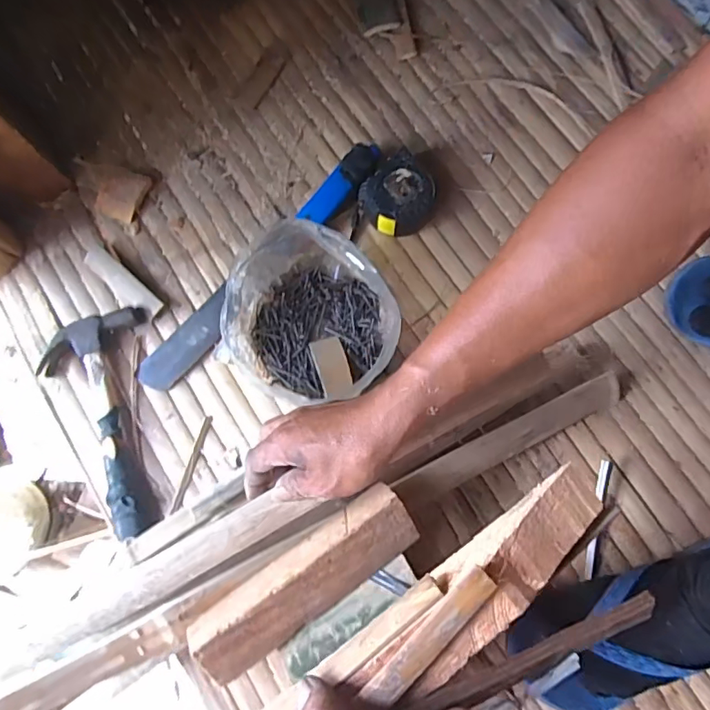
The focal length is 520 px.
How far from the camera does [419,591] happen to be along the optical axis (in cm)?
35.4

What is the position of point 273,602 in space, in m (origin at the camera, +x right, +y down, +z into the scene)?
(-0.065, 0.196, 0.408)

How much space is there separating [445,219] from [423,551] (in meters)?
0.363

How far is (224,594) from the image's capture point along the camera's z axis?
16.89 inches

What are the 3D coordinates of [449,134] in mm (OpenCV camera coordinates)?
(114, -267, 626)

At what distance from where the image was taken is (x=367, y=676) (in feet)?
1.098

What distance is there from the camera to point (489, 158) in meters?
0.616

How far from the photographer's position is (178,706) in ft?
2.583

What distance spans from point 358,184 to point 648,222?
36.9 cm

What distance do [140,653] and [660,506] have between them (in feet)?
1.635

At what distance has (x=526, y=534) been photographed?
1.187ft

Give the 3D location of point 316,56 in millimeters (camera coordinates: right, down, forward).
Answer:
(-49, -378, 656)

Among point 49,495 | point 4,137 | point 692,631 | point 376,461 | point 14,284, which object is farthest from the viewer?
point 49,495

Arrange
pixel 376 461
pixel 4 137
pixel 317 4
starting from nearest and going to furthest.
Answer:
1. pixel 376 461
2. pixel 4 137
3. pixel 317 4

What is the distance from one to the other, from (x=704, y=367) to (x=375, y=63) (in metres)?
0.528

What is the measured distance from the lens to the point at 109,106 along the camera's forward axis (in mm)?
649

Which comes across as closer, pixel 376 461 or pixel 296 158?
pixel 376 461

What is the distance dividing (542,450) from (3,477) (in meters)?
0.851

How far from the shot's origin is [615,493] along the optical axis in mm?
528

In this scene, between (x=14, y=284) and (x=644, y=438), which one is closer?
(x=644, y=438)

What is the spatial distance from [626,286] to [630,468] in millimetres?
316

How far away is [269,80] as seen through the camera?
647 millimetres
